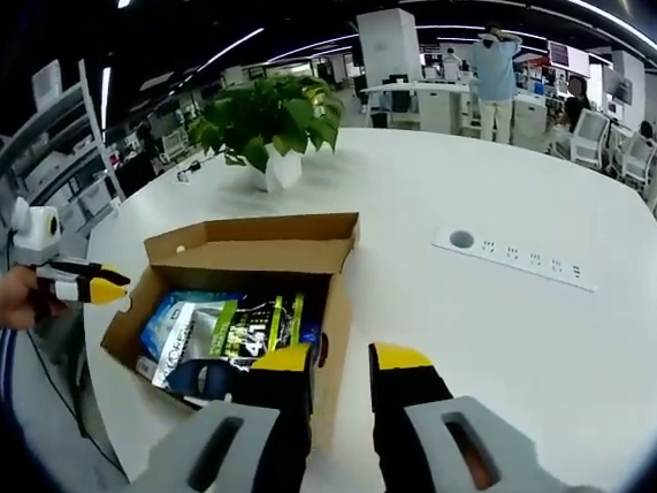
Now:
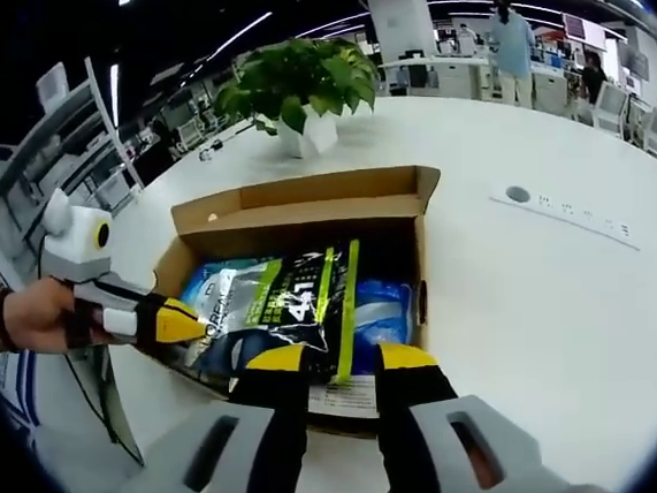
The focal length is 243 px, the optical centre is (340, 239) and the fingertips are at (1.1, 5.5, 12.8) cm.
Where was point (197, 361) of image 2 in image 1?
[165, 381]
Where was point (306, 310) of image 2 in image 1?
[259, 348]
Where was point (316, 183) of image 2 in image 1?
[268, 225]
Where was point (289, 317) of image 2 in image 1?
[245, 352]
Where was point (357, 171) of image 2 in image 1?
[301, 215]
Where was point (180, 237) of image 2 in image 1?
[151, 267]
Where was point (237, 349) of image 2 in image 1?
[203, 375]
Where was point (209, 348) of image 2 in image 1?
[175, 371]
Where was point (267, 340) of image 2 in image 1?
[228, 370]
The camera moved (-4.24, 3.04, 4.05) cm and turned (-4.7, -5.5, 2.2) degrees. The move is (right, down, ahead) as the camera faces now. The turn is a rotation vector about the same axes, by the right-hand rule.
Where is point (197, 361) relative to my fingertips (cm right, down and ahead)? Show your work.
In image 1: (165, 381)
Lens distortion: too large to triangulate
Depth by eye ≈ 16.0 cm
Right of the camera ≈ -12.1 cm
Down from the camera ≈ 10.3 cm
From the fingertips = (right, down, depth) - fingertips = (-12.1, 10.3, 16.0) - (1.1, 5.5, 12.8) = (-13.2, 4.8, 3.2) cm
Between the fingers? no
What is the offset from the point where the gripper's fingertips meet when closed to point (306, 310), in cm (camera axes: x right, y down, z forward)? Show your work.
In image 1: (259, 348)
Lens distortion: too large to triangulate
Depth by eye ≈ 16.6 cm
Right of the camera ≈ -2.4 cm
Down from the camera ≈ 5.1 cm
From the fingertips = (right, down, depth) - fingertips = (-2.4, 5.1, 16.6) - (1.1, 5.5, 12.8) = (-3.5, -0.4, 3.8) cm
Between the fingers? no
